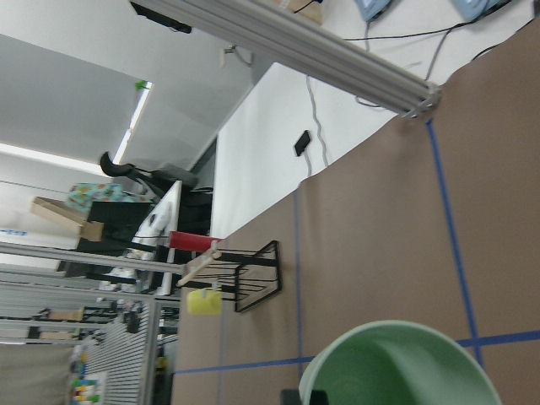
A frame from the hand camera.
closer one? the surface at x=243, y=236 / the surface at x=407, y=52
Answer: the surface at x=407, y=52
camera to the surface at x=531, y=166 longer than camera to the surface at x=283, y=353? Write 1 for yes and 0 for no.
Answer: 0
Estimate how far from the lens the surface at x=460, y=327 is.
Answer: 53.1 cm
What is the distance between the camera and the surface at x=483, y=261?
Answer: 52.2 cm
